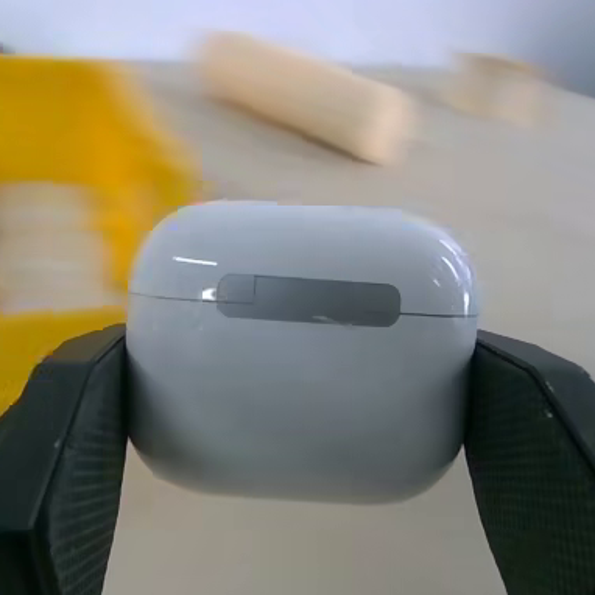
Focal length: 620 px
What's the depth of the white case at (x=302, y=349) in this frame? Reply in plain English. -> Looking through the camera, the white case at (x=302, y=349) is about 8.6 cm away.
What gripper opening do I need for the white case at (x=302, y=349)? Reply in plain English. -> The span of the white case at (x=302, y=349) from edge to edge is 4.9 cm.
